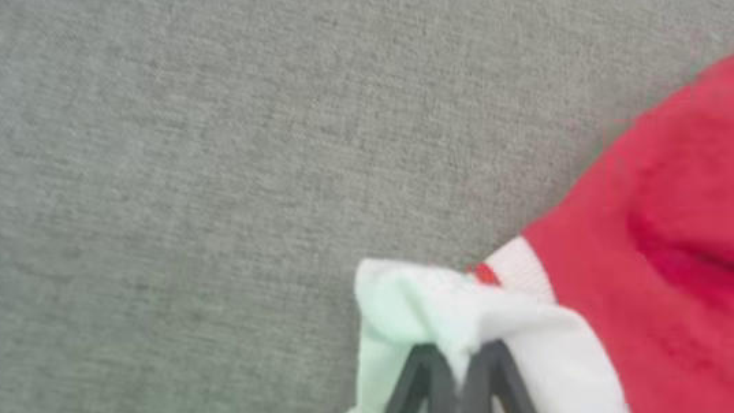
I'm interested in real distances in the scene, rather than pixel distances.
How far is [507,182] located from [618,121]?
40mm

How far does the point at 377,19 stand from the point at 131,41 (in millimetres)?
58

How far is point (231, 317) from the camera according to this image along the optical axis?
13.2 centimetres

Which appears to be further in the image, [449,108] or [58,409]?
[449,108]

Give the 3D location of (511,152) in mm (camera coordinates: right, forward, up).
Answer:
(35, 161, 13)

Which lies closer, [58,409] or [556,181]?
[58,409]

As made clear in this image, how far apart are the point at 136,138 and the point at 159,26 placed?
3.2 cm

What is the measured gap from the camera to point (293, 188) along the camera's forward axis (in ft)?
0.48

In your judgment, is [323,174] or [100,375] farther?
[323,174]

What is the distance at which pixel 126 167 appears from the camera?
5.68 inches

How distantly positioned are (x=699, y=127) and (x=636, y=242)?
0.03 meters

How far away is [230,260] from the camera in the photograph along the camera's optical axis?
0.452ft

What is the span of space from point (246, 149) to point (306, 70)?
2.7 cm

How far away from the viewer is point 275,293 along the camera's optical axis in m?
0.14

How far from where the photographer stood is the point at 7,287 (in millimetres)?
129

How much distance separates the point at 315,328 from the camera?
5.26 inches

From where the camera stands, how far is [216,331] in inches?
5.15

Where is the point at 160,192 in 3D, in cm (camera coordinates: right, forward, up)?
(-4.1, 14.3, 0.3)

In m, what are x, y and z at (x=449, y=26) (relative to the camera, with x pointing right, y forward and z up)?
(0.022, 0.180, 0.048)

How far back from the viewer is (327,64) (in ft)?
0.54
